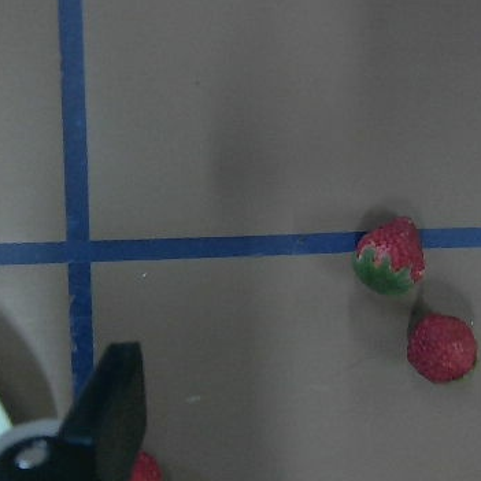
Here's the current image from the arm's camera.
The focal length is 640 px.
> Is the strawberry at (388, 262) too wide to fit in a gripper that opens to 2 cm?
Yes.
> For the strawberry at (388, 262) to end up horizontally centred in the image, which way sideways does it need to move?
Left.
